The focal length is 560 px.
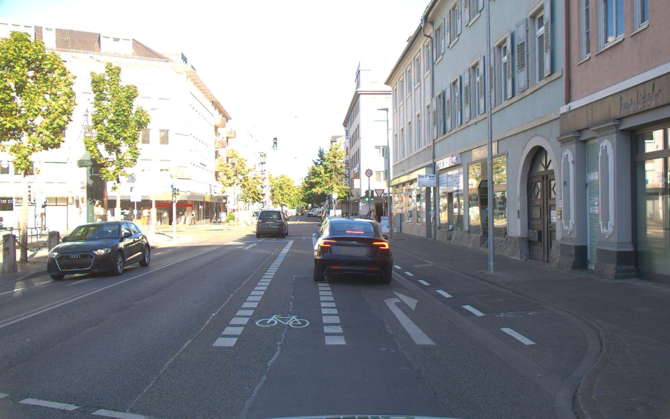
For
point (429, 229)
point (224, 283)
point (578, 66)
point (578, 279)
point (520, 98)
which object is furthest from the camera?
point (429, 229)

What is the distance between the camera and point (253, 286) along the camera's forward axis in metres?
12.3

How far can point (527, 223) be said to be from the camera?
1776 cm

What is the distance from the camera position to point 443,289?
1198 cm

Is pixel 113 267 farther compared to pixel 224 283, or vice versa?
pixel 113 267

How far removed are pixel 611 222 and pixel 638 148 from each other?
62.9 inches

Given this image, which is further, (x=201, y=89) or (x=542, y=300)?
(x=201, y=89)

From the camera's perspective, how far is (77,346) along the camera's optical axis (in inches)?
263

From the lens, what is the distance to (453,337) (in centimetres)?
741

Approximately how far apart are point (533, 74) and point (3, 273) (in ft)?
54.9

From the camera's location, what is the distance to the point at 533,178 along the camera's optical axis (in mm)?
17496

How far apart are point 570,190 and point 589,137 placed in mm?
1372

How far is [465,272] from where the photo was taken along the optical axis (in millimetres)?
14618

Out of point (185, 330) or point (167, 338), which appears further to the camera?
point (185, 330)

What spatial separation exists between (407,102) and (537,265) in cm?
2299

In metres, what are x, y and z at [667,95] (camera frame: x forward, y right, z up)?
(10.18, 5.91, 1.89)

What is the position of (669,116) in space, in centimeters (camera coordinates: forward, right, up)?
(1052, 614, 159)

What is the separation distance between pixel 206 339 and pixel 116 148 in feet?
71.2

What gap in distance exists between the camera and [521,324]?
26.4 feet

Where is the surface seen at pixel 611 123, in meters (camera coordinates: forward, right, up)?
(12.16, 5.84, 1.69)

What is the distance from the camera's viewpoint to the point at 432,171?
2959 centimetres

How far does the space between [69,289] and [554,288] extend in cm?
1060

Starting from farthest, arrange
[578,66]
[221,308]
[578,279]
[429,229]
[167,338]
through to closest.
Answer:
[429,229]
[578,66]
[578,279]
[221,308]
[167,338]
